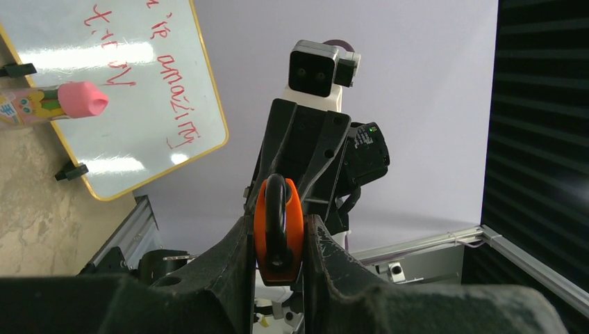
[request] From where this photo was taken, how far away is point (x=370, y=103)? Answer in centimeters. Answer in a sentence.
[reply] I'd estimate 74.2 cm.
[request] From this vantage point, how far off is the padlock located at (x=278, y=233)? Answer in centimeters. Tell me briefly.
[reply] Close to 11.2 cm.
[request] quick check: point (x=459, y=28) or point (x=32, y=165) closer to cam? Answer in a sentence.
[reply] Point (x=32, y=165) is closest.
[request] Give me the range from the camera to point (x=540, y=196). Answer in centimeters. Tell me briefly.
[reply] 219.6 cm or so.
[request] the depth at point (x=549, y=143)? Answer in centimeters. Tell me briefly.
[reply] Somewhere near 204.9 cm.
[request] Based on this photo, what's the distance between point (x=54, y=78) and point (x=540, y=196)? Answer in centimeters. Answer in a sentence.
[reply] That's roughly 280.1 cm.
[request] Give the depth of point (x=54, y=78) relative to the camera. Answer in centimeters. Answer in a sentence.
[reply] I'd estimate 41.3 cm.
